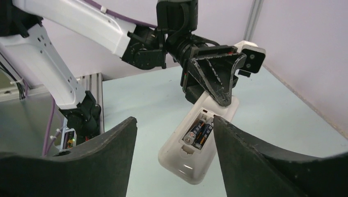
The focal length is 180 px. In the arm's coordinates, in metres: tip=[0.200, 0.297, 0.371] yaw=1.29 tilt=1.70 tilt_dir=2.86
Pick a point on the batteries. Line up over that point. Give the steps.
Batteries: pixel (203, 136)
Going straight down, the gripper lands at: (175, 142)
Error right in the image ≈ 0.028 m
Error up in the image ≈ 0.007 m
Image right, in the arm's axes = (cos(yaw), sin(yaw)) = (cos(1.29), sin(1.29)) = (0.277, 0.961)
Image up, in the arm's axes = (-sin(yaw), cos(yaw)) = (-0.961, 0.277)
Move = error right * image right + error up * image up = 0.028 * (0.277, 0.961) + 0.007 * (-0.961, 0.277) = (0.001, 0.029) m
Target = tip + move = (0.200, 0.297) + (0.001, 0.029) = (0.201, 0.326) m
Distance to move = sqrt(0.001^2 + 0.029^2) = 0.029 m
Lined up before moving (within 0.02 m)? 0.029 >= 0.02, so no
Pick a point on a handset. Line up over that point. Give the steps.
Handset: pixel (186, 166)
Going straight down, the gripper lands at: (175, 142)
Error right in the image ≈ 0.010 m
Error up in the image ≈ -0.023 m
Image right, in the arm's axes = (cos(yaw), sin(yaw)) = (cos(1.29), sin(1.29)) = (0.277, 0.961)
Image up, in the arm's axes = (-sin(yaw), cos(yaw)) = (-0.961, 0.277)
Move = error right * image right + error up * image up = 0.010 * (0.277, 0.961) + (-0.023) * (-0.961, 0.277) = (0.025, 0.003) m
Target = tip + move = (0.200, 0.297) + (0.025, 0.003) = (0.225, 0.300) m
Distance to move = sqrt(0.025^2 + 0.003^2) = 0.025 m
Lined up before moving (within 0.02 m)? 0.025 >= 0.02, so no
